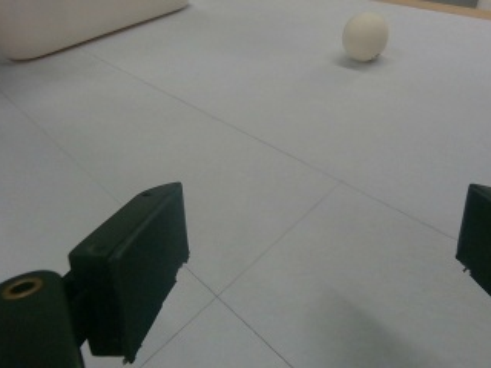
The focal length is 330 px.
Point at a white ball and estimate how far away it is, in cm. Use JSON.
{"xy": [367, 28], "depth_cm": 27.7}
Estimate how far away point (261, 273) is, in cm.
15.3
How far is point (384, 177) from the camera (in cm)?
19.4
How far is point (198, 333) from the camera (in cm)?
13.5
